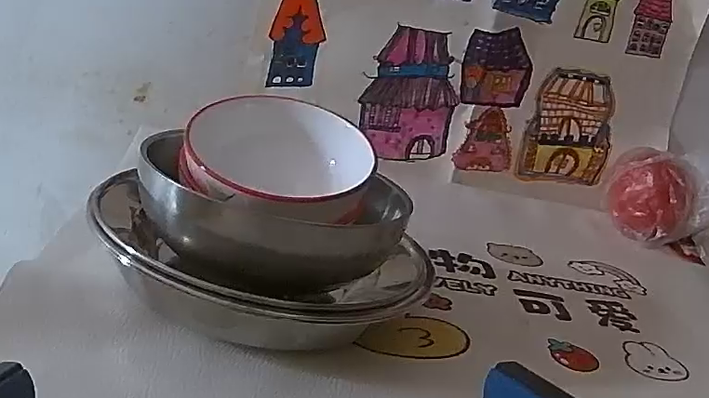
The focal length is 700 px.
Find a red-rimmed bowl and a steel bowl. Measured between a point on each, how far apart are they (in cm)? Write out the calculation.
Red-rimmed bowl: at (279, 153), depth ≈ 31.9 cm
Steel bowl: at (259, 250), depth ≈ 27.4 cm
Difference in the image plane ≈ 4.2 cm
Depth difference = 31.9 - 27.4 = 4.5 cm
Distance = √(difference in the image plane² + depth difference²) = √(4.2² + 4.5²) = 6.2 cm
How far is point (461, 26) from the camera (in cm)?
52.3
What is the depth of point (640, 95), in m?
0.529
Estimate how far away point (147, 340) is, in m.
0.280
